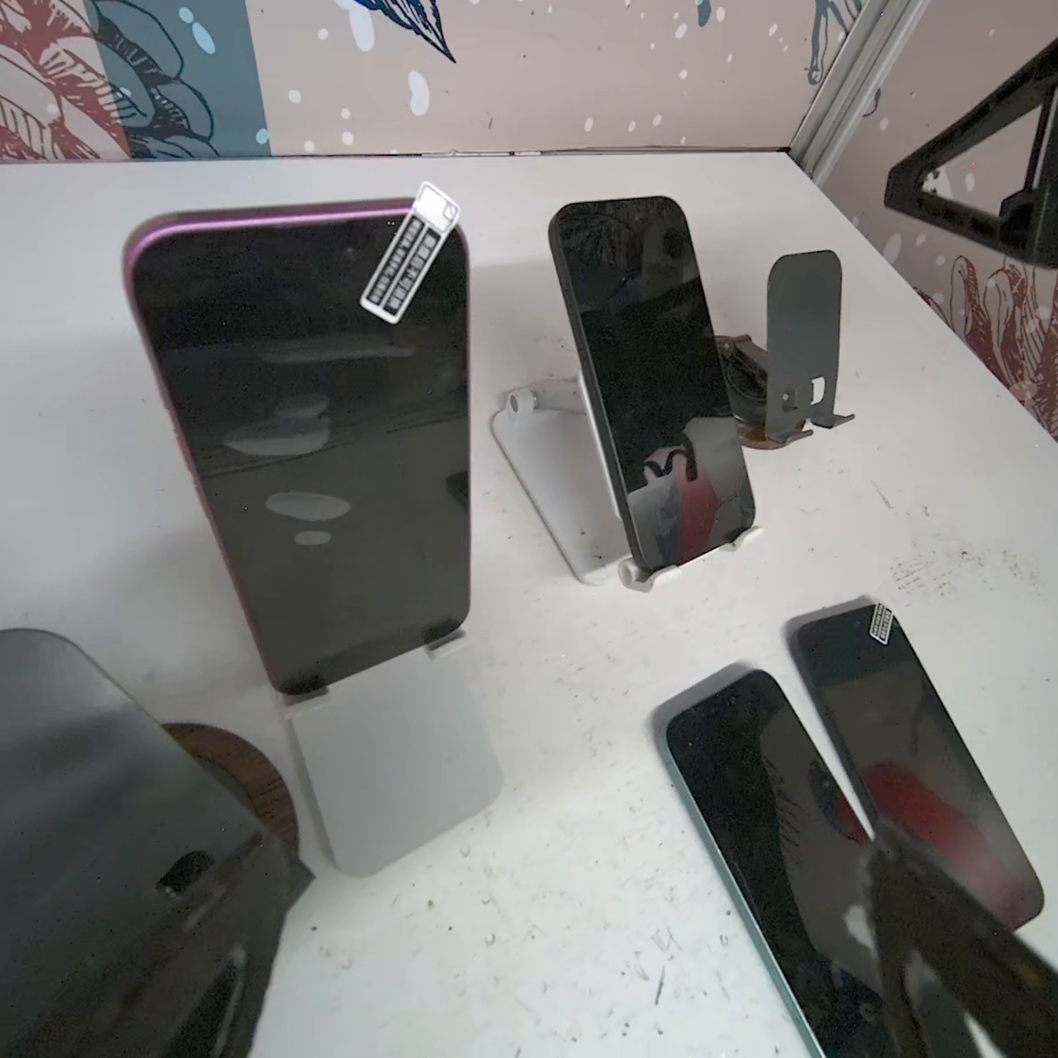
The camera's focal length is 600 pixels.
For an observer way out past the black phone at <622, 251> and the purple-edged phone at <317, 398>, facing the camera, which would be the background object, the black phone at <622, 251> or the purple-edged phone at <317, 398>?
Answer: the purple-edged phone
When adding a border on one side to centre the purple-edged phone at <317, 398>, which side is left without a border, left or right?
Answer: right
